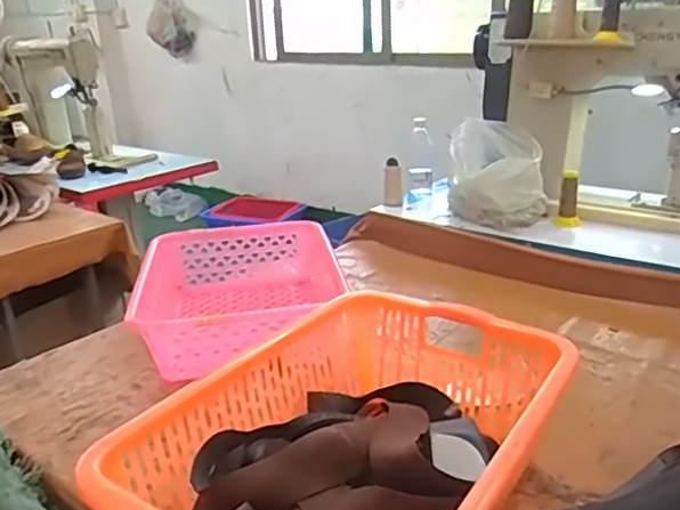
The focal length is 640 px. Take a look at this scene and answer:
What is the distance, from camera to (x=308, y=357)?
81.1 cm

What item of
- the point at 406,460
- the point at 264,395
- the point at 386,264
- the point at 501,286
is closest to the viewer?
the point at 406,460

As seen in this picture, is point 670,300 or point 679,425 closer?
point 679,425

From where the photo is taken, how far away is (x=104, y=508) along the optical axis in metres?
0.519

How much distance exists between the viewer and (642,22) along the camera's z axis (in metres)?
1.270

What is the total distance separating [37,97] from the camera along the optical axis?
2368 millimetres

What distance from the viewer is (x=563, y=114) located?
4.680 feet

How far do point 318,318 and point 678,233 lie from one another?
878 millimetres

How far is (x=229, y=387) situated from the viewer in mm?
705

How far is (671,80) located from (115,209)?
1.660 meters

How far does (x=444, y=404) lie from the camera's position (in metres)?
0.813

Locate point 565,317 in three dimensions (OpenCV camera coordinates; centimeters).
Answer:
(43.1, 12.1, 119.4)

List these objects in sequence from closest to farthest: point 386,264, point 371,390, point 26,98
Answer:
point 371,390 → point 386,264 → point 26,98

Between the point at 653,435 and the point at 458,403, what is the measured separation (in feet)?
0.811

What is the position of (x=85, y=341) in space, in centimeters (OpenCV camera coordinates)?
(-42.2, 14.7, 110.2)

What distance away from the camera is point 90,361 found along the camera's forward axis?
1.045m

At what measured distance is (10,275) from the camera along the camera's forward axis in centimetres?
153.3

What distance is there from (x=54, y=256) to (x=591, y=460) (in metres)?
1.334

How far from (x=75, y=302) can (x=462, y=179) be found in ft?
3.658

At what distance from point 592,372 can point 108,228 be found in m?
1.274

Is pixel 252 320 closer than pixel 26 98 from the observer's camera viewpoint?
Yes

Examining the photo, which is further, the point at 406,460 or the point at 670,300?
the point at 670,300

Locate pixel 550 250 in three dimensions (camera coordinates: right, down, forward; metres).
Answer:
(0.431, -0.008, 1.280)
